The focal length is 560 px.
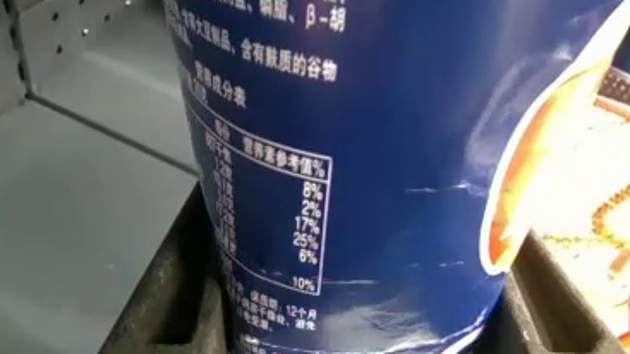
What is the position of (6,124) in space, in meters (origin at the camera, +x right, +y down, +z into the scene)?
(-0.183, -0.031, 0.328)

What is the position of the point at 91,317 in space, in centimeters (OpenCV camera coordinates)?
(-10.2, 6.4, 24.9)

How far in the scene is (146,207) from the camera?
0.971 feet

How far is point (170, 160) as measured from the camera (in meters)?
0.323

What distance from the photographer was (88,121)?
333 millimetres

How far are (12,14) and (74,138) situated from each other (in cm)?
7.8

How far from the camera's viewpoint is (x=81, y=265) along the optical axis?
26.6 centimetres

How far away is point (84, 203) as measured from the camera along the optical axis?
0.291m

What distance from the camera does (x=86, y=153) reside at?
1.034ft

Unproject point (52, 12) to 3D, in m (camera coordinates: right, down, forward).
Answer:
(-0.161, -0.100, 0.342)

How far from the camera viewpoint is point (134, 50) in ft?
1.266

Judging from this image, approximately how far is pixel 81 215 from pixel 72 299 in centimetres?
5.0

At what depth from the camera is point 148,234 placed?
28.4 cm

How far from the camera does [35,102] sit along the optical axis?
343mm

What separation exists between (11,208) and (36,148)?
46 mm
